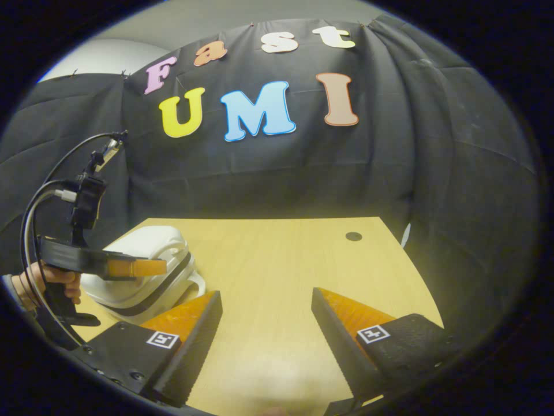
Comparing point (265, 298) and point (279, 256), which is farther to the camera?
point (279, 256)

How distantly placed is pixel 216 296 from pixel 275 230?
50.3 cm

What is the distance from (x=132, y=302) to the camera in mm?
197

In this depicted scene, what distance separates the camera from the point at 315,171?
76.7 centimetres

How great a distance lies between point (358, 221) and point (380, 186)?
25.0 cm

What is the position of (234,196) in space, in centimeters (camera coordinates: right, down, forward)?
(-20.6, -6.2, 87.5)

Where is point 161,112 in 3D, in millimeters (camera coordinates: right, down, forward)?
(-648, -638, 777)

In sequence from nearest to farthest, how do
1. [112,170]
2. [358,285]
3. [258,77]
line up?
[358,285], [258,77], [112,170]

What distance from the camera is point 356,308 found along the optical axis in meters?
0.101

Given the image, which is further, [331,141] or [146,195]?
[146,195]

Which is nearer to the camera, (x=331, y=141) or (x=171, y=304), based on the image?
(x=171, y=304)

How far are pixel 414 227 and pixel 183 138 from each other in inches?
48.28

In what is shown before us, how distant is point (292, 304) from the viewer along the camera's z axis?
1.093 ft

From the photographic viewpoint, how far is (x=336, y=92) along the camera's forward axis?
620 mm

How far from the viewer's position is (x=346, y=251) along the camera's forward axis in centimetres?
47.9

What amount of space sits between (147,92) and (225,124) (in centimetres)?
71.5

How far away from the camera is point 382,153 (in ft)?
2.192

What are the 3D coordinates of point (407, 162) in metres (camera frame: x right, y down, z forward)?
(0.582, -0.234, 0.649)

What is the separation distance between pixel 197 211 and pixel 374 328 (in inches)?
39.32

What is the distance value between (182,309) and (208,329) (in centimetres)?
2.5

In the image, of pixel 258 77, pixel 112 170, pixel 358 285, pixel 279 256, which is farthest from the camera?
pixel 112 170

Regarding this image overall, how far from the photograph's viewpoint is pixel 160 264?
0.756 ft

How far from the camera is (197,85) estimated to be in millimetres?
701
